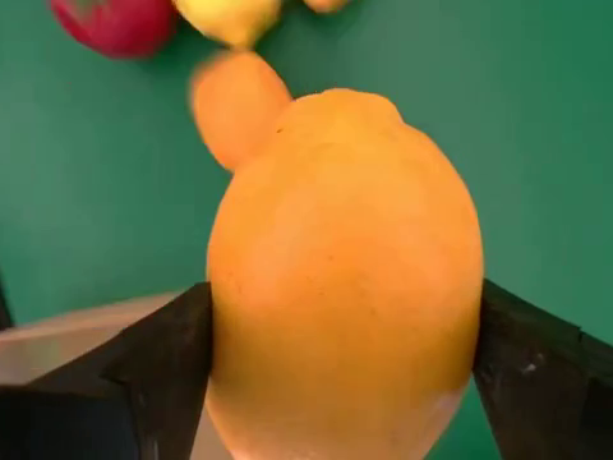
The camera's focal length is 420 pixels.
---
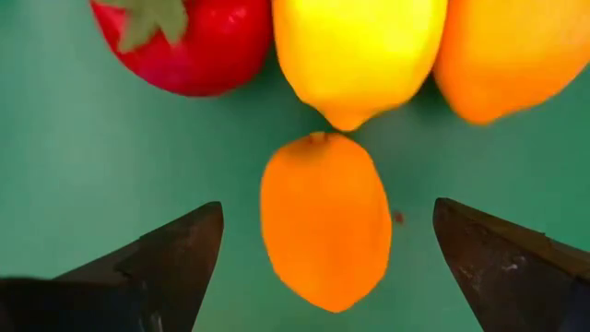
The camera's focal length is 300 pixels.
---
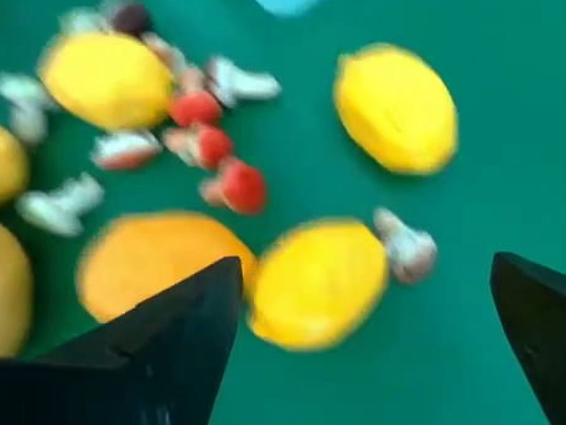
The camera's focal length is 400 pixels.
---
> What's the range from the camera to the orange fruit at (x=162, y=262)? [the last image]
19.9cm
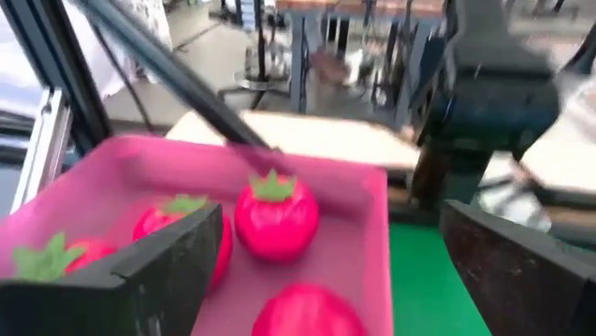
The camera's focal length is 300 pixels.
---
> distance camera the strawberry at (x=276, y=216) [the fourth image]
23.5cm
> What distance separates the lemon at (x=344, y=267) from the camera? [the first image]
8.2cm
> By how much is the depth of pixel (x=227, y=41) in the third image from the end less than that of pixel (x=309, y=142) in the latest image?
28.9cm
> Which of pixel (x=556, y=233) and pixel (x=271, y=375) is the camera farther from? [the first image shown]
pixel (x=556, y=233)
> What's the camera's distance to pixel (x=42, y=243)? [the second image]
20.8cm
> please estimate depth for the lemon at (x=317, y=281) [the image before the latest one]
18.7cm
